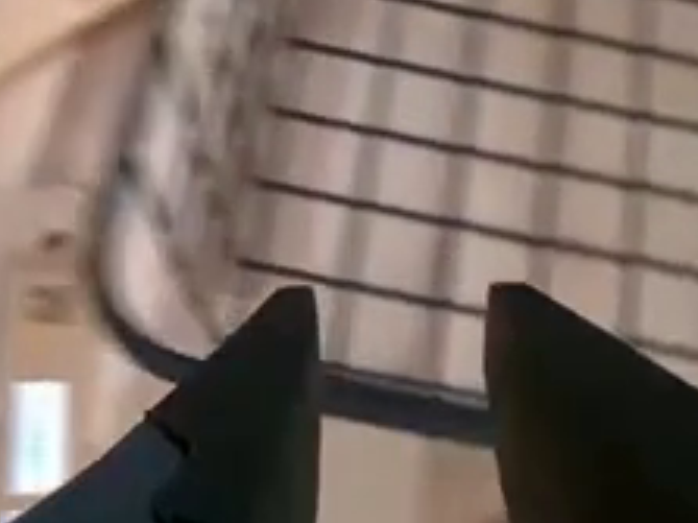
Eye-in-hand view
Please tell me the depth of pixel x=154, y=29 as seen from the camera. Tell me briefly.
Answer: The camera is separated from pixel x=154, y=29 by 12.4 inches.
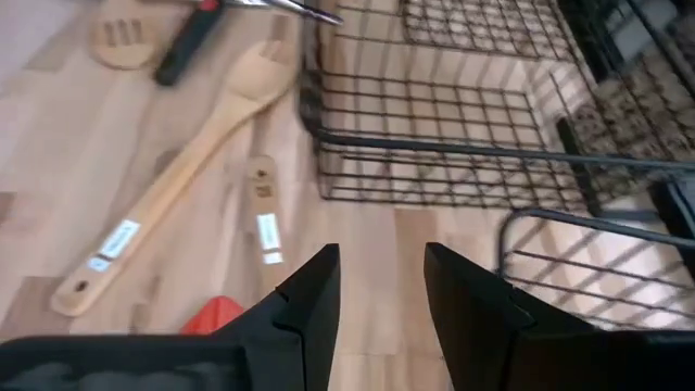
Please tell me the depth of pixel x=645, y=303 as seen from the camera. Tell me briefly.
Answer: The camera is separated from pixel x=645, y=303 by 11.6 inches.
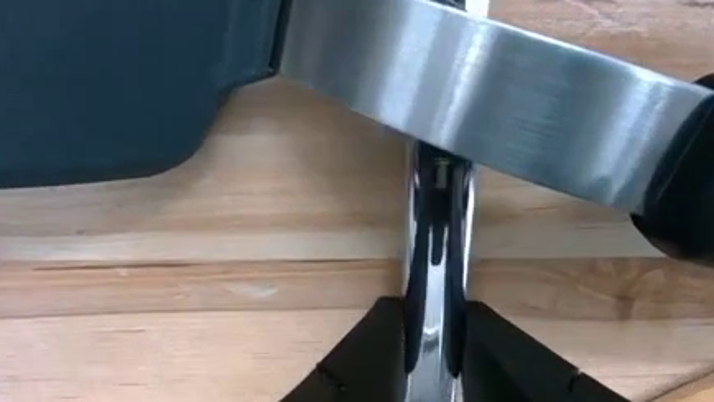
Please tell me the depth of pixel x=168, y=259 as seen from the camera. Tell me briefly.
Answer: The camera is separated from pixel x=168, y=259 by 4.7 inches.
